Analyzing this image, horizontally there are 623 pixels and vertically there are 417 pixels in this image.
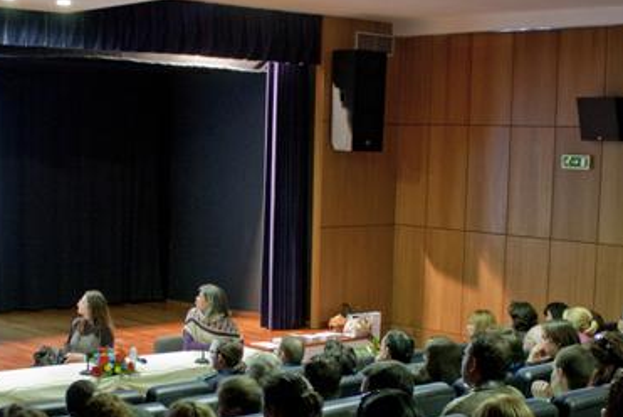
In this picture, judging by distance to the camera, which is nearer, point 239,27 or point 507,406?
point 507,406

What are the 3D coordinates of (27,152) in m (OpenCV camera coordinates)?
(-3.16, -0.62, 13.02)

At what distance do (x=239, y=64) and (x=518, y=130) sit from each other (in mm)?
2763

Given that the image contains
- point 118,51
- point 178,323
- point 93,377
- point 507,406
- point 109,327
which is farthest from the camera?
point 178,323

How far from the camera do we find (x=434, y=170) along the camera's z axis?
1226cm

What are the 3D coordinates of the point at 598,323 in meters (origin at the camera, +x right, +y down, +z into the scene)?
(1.88, 0.76, 7.73)

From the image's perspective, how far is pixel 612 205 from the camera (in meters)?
10.8

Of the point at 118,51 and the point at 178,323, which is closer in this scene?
the point at 118,51

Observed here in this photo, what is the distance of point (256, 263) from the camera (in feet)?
42.9

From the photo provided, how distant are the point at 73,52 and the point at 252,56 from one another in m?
1.95

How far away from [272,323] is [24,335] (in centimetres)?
250

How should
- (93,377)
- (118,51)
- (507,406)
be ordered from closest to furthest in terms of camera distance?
(507,406)
(93,377)
(118,51)

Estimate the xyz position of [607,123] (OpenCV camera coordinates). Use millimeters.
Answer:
(2616, -744, 10605)

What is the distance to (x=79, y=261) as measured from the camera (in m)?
13.5

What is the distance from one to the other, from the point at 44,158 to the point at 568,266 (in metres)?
5.91

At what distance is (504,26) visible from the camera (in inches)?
444

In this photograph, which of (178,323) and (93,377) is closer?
(93,377)

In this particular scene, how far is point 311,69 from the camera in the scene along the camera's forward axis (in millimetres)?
12023

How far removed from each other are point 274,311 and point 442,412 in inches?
265

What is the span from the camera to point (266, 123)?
12.0m

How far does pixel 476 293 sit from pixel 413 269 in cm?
86

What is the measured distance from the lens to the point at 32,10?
9.63m

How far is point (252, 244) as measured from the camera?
13118mm
